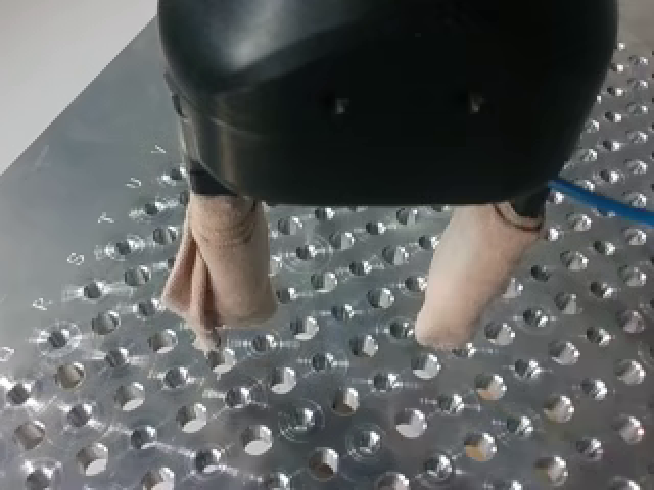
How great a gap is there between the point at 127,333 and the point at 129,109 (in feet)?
0.377

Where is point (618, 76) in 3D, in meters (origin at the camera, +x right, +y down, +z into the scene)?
(0.137, -0.079, 0.299)

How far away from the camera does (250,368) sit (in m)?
0.189

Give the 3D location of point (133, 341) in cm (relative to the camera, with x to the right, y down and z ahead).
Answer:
(-6.0, 3.0, 19.3)

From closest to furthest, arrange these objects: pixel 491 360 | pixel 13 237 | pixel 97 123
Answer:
pixel 491 360 → pixel 13 237 → pixel 97 123

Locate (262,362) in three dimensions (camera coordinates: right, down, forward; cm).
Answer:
(-2.0, 3.6, 19.1)

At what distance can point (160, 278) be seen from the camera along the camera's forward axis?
20.9 cm

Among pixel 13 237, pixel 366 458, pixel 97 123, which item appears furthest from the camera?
pixel 97 123

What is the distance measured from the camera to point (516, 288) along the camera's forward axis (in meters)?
0.214

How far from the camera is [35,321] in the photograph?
0.643 feet

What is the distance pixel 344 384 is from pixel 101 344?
7.7 centimetres

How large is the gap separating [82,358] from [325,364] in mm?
74

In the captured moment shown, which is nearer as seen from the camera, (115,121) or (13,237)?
(13,237)

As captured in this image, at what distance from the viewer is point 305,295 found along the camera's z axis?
20.8 cm

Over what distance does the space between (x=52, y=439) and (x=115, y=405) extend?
19 mm

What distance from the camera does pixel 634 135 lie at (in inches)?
10.76

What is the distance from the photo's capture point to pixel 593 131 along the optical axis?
272 mm

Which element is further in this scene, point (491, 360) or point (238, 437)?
point (491, 360)

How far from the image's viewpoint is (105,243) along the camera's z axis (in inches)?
8.60

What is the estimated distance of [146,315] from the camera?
200 mm

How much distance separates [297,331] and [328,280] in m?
0.023

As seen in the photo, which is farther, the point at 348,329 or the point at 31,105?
the point at 31,105
